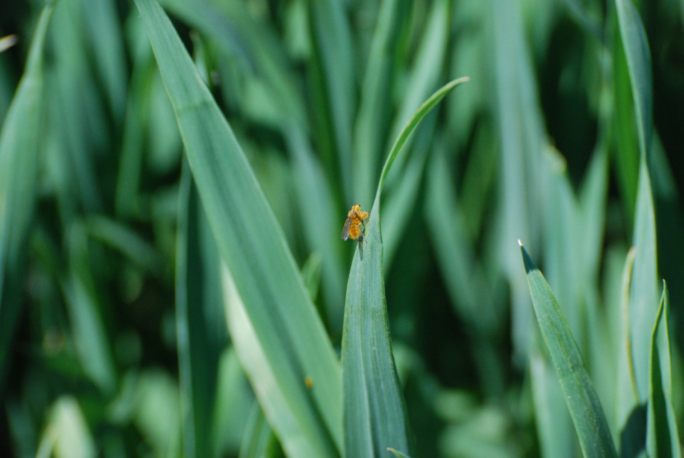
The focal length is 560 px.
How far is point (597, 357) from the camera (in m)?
0.175
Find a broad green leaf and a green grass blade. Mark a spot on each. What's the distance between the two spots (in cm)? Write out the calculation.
Broad green leaf: pixel (372, 335), depth: about 11.9 cm
Green grass blade: pixel (644, 282), depth: about 14.0 cm
Gap across the image: about 6.9 cm
Depth gap = 14.0 - 11.9 = 2.1 cm
Distance = sqrt(gap across the image^2 + depth gap^2) = sqrt(6.9^2 + 2.1^2) = 7.2 cm
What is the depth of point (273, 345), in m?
0.138
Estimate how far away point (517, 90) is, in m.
0.203
